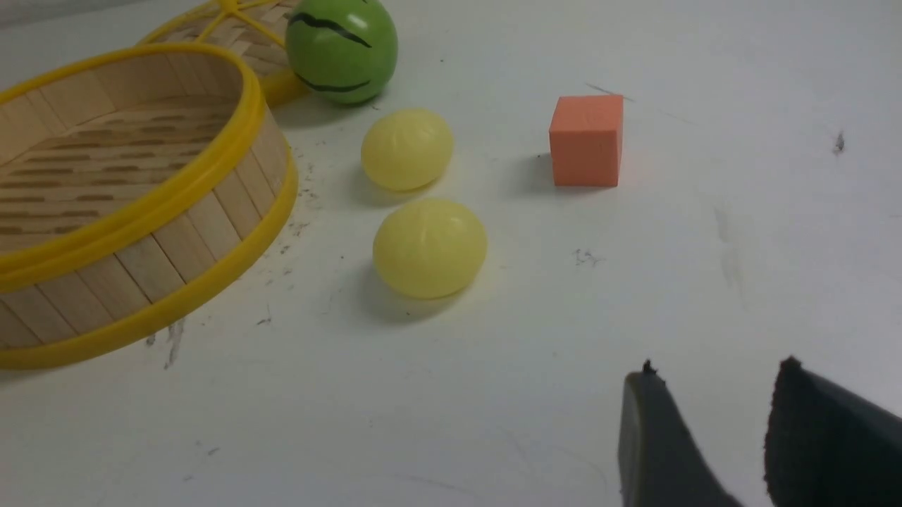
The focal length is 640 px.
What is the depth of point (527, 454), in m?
0.238
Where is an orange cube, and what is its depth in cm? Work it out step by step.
Pixel: (587, 122)
Edge pixels: (586, 96), (586, 185)
Span in pixels = 185 - 96 = 89 px
True span ≈ 4.6 cm
Depth = focal length × true span / span in pixels = 640 × 4.6 / 89 = 33.1 cm
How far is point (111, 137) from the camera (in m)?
0.423
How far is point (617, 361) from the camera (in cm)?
25.9
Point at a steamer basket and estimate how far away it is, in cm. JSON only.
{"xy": [149, 174], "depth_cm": 38.3}
